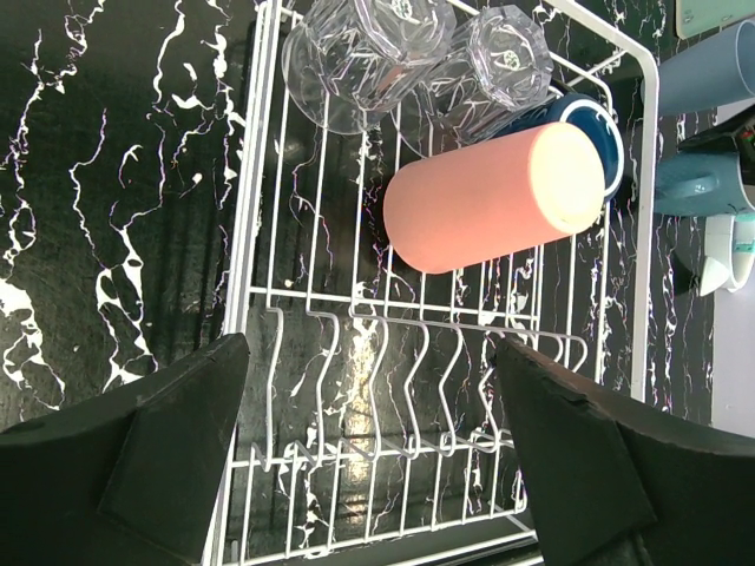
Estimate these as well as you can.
Which horizontal direction does the light blue cup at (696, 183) take toward the salmon-pink tumbler in this image, right or left?
Options: left | right
Answer: left
Compared with the navy mug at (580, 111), is the light blue cup on the right or the left in the picture?
Options: right | left
Answer: right
In this wrist-camera image, is the salmon-pink tumbler farther from the camera than the light blue cup or closer to it?
Options: farther | closer
Answer: closer
Does the salmon-pink tumbler span less than 100 millimetres in width?
Options: Yes | No
Answer: Yes
